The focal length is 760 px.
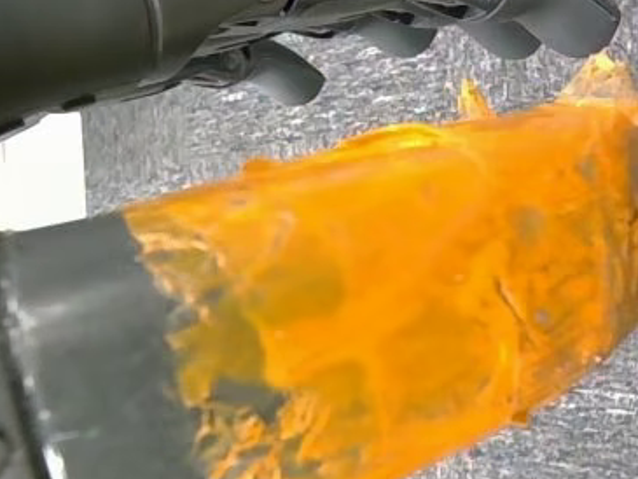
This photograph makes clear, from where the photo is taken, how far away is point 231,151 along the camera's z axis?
988mm

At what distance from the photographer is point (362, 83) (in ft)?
2.663

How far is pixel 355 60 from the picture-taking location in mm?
816

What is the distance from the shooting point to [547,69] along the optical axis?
2.120 feet

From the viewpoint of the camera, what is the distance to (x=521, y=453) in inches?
26.98

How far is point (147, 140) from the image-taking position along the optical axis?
44.40 inches

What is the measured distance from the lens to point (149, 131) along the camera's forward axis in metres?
1.121

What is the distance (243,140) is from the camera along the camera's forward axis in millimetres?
966
